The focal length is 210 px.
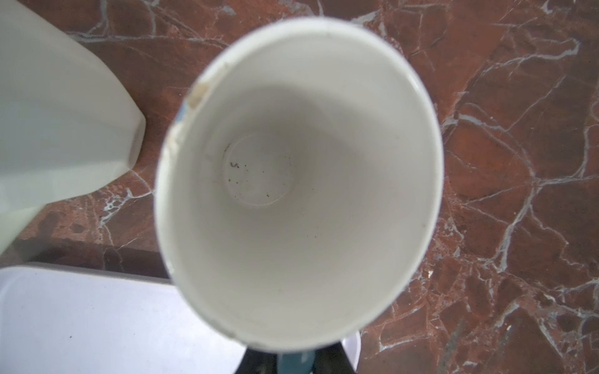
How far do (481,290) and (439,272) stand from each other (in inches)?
1.91

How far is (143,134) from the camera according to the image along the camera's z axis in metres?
0.145

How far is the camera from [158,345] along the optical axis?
16.1 centimetres

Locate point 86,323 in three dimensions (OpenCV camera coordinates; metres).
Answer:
(-0.149, 0.092, 0.153)

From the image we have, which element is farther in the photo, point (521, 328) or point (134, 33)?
point (521, 328)

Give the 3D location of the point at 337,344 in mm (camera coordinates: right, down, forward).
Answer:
(14, 44, 63)

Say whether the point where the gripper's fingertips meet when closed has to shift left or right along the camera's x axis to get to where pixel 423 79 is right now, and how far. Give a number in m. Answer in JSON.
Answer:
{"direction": "right", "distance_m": 0.105}

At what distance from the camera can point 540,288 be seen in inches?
7.85

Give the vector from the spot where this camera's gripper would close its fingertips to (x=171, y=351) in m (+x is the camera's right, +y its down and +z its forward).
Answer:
(-0.092, 0.067, 0.068)

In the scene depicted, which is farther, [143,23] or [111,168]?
[143,23]

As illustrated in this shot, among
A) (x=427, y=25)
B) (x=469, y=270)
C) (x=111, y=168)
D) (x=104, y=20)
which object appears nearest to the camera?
(x=111, y=168)

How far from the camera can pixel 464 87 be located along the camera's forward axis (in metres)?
0.169

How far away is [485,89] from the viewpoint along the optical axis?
17.2 centimetres

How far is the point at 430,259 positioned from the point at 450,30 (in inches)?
6.84

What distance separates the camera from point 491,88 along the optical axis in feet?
0.565

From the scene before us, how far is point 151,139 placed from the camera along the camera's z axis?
0.484 feet

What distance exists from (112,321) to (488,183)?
0.318 metres

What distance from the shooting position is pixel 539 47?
0.173 m

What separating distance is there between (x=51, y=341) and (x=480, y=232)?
349mm

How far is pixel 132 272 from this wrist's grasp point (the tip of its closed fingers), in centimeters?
13.2

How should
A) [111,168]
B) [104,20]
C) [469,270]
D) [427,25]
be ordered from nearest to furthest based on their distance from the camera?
[111,168], [104,20], [427,25], [469,270]

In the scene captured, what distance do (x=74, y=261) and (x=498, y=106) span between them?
347 millimetres

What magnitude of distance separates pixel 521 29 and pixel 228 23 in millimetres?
230

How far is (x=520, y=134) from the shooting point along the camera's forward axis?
0.589ft

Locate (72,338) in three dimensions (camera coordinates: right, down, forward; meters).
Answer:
(-0.160, 0.103, 0.153)

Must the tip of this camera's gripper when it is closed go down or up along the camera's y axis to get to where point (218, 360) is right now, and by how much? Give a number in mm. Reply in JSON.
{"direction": "down", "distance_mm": 78}

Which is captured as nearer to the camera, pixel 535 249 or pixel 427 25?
pixel 427 25
